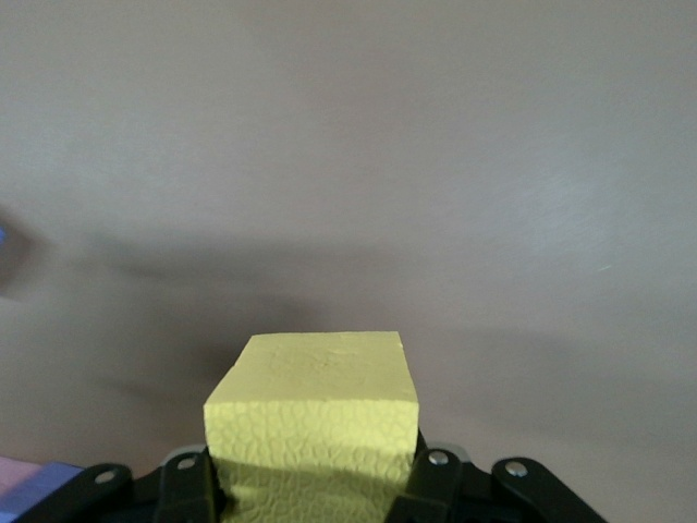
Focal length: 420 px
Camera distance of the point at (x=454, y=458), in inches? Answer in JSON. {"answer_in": 4.5}
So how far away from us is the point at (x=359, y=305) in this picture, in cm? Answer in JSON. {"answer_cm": 31.8}
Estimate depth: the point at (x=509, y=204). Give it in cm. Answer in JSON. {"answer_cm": 30.0}
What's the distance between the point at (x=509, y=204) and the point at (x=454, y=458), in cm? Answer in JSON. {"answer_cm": 22.6}
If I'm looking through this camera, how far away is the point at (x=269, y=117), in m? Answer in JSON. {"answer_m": 0.316}
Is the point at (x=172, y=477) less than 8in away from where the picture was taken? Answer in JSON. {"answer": true}
